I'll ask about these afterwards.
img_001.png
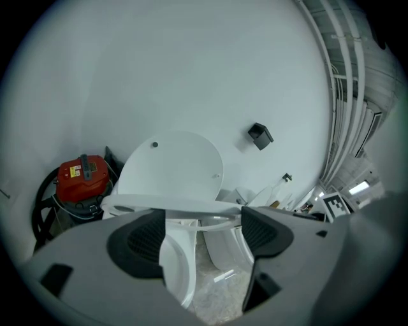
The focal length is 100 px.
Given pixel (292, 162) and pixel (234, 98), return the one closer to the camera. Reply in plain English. Pixel (234, 98) sits closer.
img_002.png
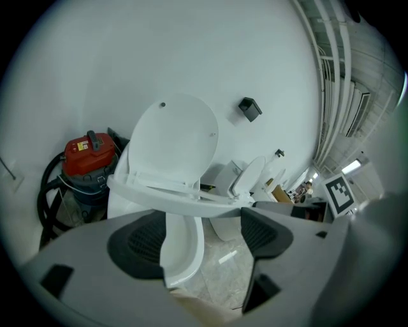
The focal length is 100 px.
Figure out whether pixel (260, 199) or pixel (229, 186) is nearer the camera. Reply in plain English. I'd say pixel (229, 186).
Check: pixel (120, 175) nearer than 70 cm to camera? yes
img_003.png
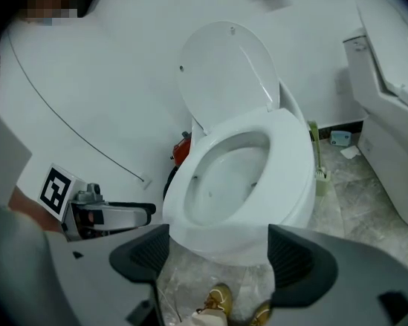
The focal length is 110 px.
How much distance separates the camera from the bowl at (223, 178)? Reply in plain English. About 41.3 cm from the camera.
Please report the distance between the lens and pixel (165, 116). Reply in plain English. I'd say 94.5 cm.
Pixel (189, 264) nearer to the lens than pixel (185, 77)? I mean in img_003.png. no
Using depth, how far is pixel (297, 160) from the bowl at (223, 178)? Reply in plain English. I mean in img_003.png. About 28.6 cm, straight-line.
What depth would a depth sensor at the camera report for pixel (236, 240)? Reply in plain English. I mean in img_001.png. Roughly 58.9 cm.
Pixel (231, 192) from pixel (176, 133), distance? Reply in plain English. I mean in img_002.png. Just about 71.0 cm.
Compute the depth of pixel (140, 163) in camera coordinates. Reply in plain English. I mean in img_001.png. Roughly 26.1 cm from the viewpoint.
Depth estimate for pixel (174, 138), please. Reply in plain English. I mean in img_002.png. 38.7 cm or so.
